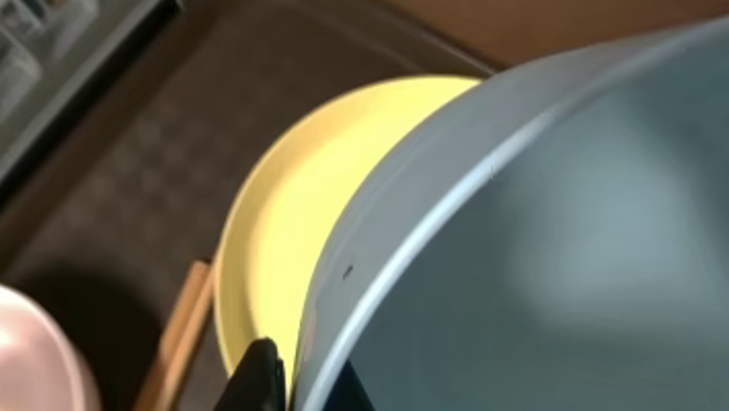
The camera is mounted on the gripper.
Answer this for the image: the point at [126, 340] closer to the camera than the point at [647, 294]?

no

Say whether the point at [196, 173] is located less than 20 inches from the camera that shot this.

yes

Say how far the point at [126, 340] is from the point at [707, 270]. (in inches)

approx. 9.6 inches

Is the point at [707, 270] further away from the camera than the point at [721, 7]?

no

